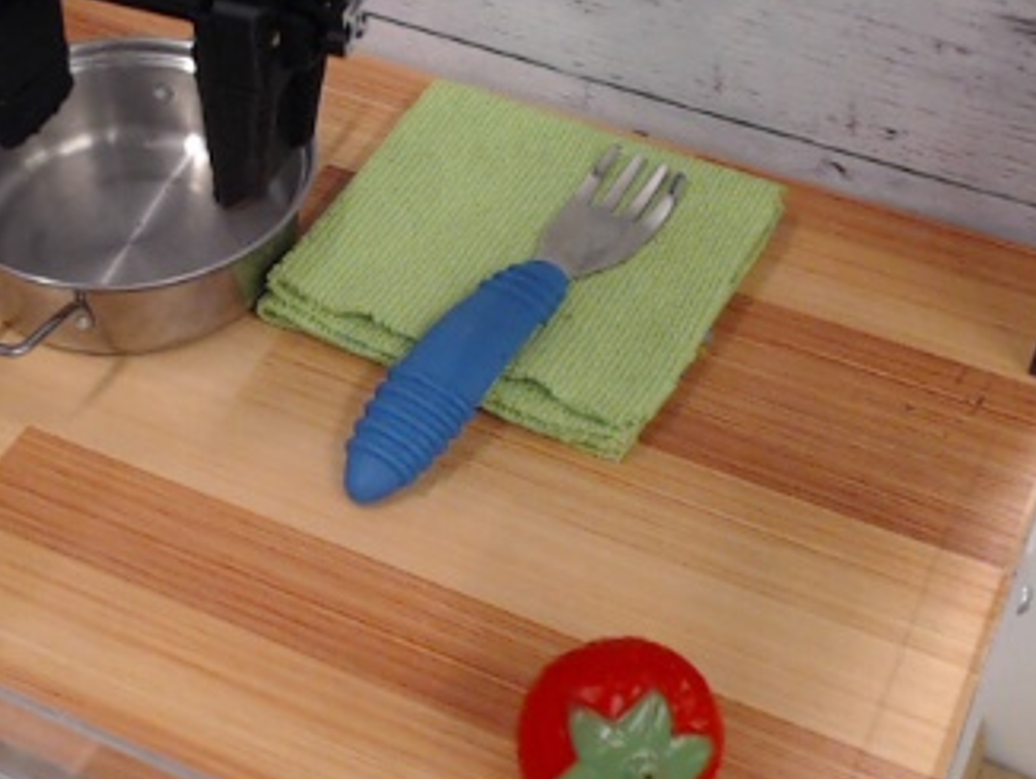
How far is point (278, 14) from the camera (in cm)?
34.4
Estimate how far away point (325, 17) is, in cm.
34.5
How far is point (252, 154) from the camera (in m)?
0.36
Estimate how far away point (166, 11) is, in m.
0.36
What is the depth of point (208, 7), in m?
0.35
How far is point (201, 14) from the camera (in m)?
0.34
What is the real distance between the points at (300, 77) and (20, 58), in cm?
5.9
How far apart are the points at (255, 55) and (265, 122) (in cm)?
1.6
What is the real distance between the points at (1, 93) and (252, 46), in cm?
7.0
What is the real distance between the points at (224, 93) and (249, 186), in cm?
2.2
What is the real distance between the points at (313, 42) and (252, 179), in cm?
3.2
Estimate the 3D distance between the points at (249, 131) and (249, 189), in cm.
1.5
